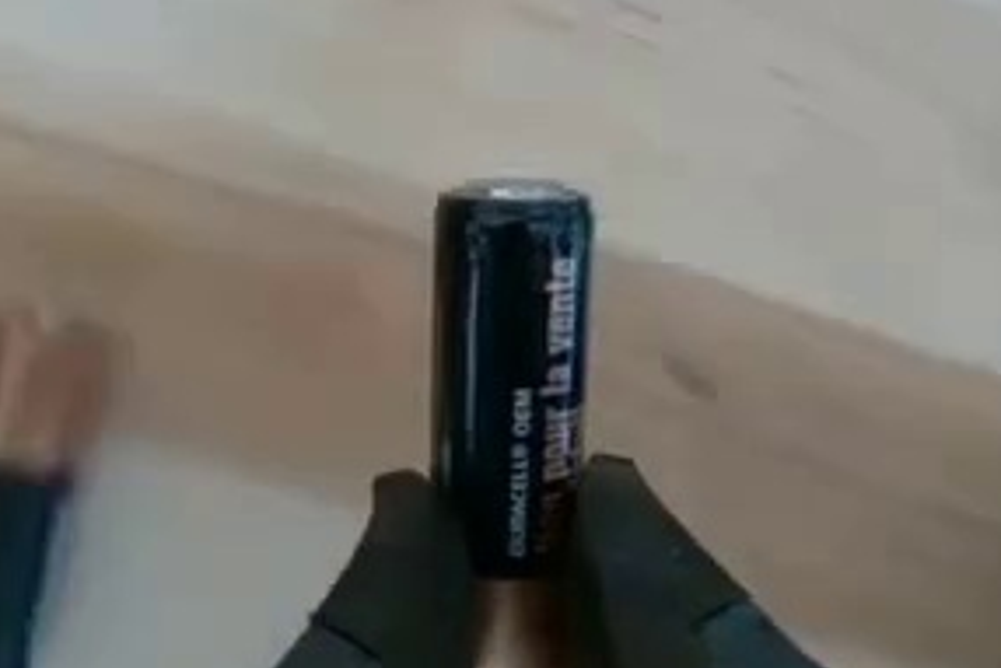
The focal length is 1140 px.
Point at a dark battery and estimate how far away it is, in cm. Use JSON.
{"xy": [509, 386], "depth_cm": 9.3}
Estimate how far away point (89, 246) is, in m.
0.140
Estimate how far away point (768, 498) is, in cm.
15.3
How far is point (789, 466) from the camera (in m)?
0.152
